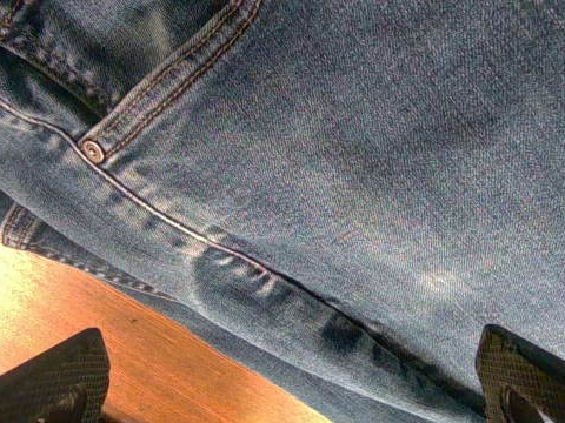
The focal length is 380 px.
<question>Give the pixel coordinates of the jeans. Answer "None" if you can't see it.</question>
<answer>(390, 153)</answer>
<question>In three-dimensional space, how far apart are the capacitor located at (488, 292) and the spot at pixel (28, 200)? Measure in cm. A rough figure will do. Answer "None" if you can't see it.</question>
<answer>None</answer>
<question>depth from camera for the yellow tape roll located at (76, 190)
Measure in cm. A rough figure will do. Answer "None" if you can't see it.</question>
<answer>None</answer>
